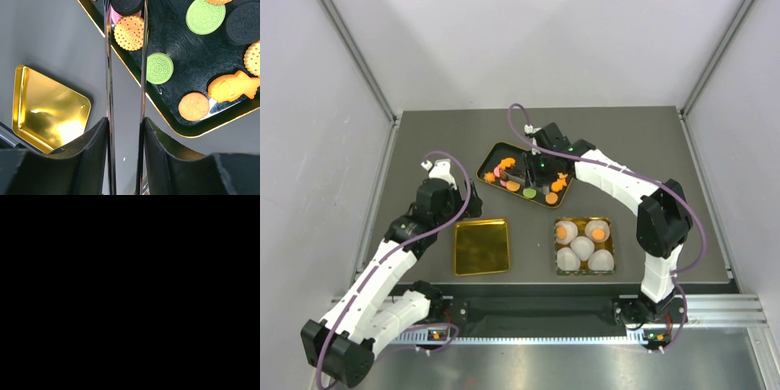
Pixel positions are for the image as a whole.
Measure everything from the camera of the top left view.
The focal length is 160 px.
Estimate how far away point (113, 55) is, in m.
0.257
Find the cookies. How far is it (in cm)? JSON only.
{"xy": [129, 32], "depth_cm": 22.0}
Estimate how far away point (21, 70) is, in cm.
31.6
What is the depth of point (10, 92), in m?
0.355
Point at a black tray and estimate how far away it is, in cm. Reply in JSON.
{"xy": [191, 53], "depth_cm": 21.8}
